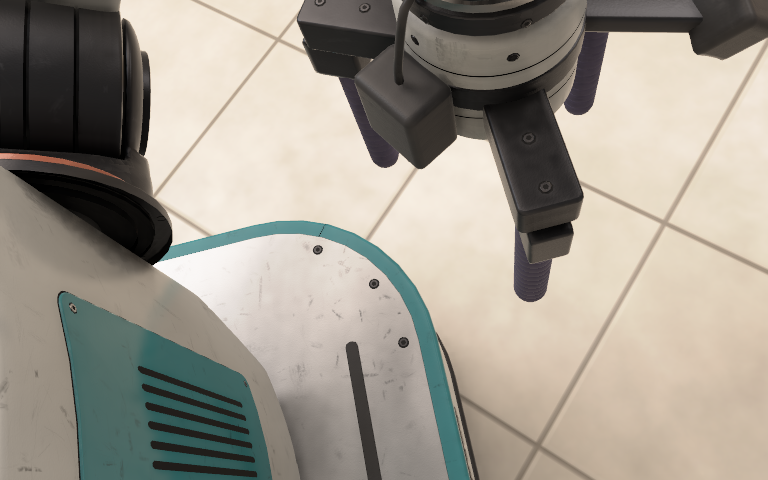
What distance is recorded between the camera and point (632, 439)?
0.683m

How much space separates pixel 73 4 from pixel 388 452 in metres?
0.350

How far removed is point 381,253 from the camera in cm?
53.2

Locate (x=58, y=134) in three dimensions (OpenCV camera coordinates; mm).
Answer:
(-161, -52, 319)

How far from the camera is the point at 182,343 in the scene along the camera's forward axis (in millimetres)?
341

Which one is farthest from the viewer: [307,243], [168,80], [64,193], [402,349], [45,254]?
[168,80]

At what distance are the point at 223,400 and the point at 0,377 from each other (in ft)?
0.566

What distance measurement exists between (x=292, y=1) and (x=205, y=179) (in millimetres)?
314

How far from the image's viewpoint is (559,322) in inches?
29.17

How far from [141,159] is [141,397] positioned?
0.136m

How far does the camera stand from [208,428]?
322 millimetres

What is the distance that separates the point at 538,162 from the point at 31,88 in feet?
0.793

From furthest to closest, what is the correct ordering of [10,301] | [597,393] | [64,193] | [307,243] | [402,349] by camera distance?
[597,393], [307,243], [402,349], [64,193], [10,301]

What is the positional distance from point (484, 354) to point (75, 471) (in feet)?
1.891

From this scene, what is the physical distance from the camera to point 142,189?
32.7 cm

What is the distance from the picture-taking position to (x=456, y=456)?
18.25 inches

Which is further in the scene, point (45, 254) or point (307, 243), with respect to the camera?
point (307, 243)

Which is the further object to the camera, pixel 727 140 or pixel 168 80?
pixel 168 80

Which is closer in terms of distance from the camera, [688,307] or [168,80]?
[688,307]

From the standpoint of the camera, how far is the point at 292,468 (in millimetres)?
439

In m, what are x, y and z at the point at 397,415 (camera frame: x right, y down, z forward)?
(0.010, 0.131, 0.480)

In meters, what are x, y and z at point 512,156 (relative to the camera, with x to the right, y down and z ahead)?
(0.045, -0.029, 0.224)

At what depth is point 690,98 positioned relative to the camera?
2.672 ft
